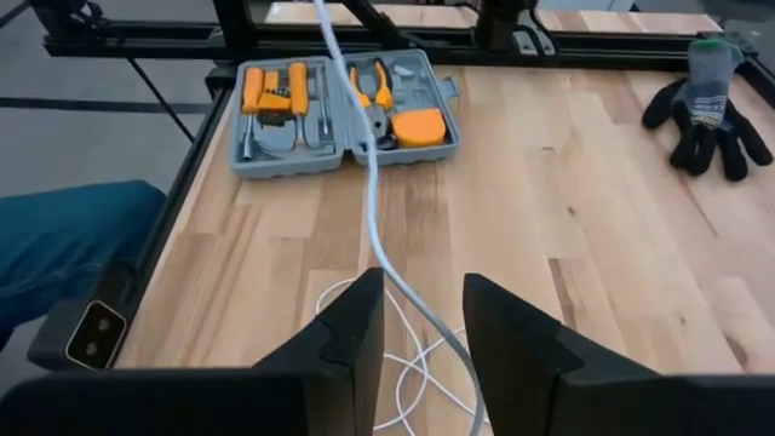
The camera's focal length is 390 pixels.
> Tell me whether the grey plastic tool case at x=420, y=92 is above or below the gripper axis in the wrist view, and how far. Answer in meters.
Offset is 0.033 m up.
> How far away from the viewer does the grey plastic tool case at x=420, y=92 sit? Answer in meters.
The camera is 0.489 m from the grey plastic tool case at x=420, y=92.
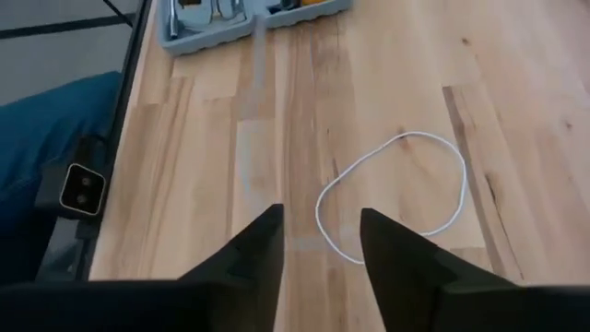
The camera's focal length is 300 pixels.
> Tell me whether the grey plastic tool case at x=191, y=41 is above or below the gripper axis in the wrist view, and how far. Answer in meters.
Offset is 0.072 m up.
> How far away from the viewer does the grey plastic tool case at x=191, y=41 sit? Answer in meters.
The camera is 0.354 m from the grey plastic tool case at x=191, y=41.
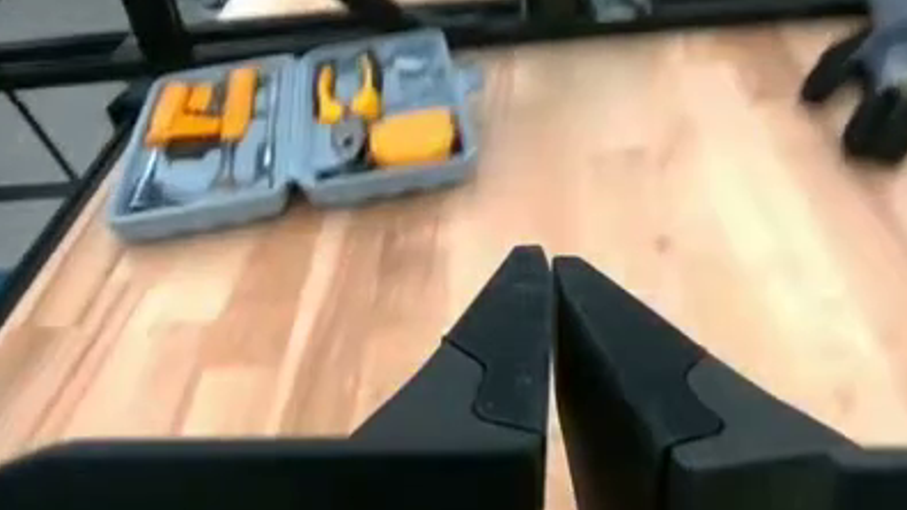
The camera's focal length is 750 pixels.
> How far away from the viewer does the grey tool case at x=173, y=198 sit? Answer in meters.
The camera is 0.495 m from the grey tool case at x=173, y=198.
